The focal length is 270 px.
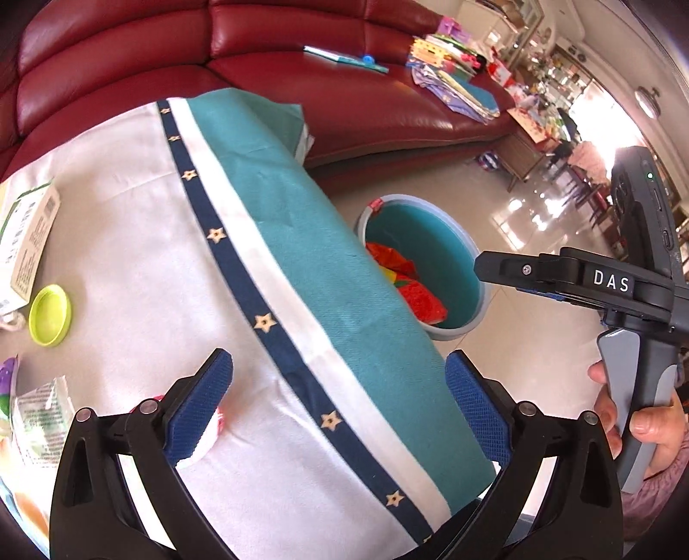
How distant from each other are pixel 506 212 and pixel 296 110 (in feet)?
5.01

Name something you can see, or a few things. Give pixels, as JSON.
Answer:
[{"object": "lime-green lid", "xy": [49, 315]}, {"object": "printed paper carton", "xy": [27, 242]}, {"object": "clear crinkled wrapper", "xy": [40, 420]}]

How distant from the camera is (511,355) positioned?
88.2 cm

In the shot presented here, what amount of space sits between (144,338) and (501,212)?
1767 mm

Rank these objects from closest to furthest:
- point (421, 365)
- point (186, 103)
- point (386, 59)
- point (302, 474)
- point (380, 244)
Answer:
point (302, 474), point (421, 365), point (186, 103), point (380, 244), point (386, 59)

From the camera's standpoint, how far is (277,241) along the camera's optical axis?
230 millimetres

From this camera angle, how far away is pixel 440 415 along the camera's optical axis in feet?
0.66

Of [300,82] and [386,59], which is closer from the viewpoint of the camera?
[300,82]

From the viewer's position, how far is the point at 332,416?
0.579ft

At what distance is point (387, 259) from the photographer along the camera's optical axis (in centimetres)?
43.6

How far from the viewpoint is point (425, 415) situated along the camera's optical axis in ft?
0.65

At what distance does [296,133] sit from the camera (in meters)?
0.45

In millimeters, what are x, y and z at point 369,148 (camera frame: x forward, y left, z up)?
(636, -85, 346)

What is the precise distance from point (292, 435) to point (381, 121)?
70.3 centimetres

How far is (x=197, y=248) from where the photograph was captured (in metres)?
0.20

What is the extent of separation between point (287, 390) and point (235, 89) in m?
0.49

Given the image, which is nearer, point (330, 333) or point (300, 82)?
point (330, 333)

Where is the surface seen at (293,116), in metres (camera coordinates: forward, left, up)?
(0.442, 0.085, 0.318)
